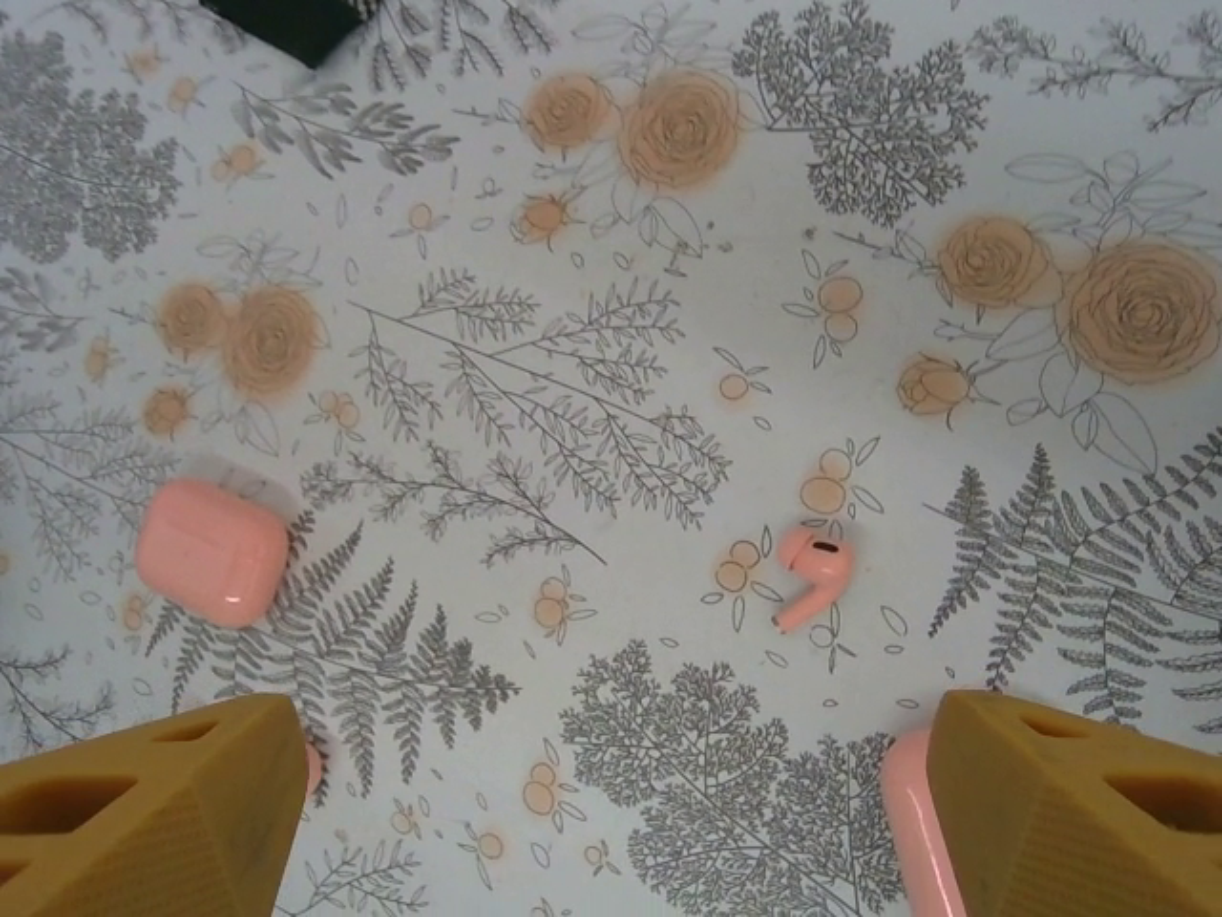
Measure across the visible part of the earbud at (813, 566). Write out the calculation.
Real span ≈ 2.4 cm
Opposite edges: (811, 615), (816, 533)
Span in pixels = √((816 − 811)² + (615 − 533)²) = 82 px
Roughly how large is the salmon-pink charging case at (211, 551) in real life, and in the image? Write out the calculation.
Real span ≈ 4.4 cm
Opposite edges: (185, 608), (237, 497)
Span in pixels = √((237 − 185)² + (608 − 497)²) = 123 px
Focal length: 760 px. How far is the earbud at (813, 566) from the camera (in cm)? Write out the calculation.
Distance from the camera = focal length × real span / span in pixels = 760 × 2.4 / 82 = 22.2 cm
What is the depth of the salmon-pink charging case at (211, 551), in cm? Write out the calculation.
Distance from the camera = focal length × real span / span in pixels = 760 × 4.4 / 123 = 27.2 cm
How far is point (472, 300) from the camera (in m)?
0.266
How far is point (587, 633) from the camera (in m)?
0.244
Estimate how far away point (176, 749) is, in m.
0.076
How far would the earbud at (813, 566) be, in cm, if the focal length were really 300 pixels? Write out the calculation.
Distance from the camera = focal length × real span / span in pixels = 300 × 2.4 / 82 = 8.8 cm
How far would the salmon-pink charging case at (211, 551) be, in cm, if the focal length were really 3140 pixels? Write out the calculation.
Distance from the camera = focal length × real span / span in pixels = 3140 × 4.4 / 123 = 112.3 cm
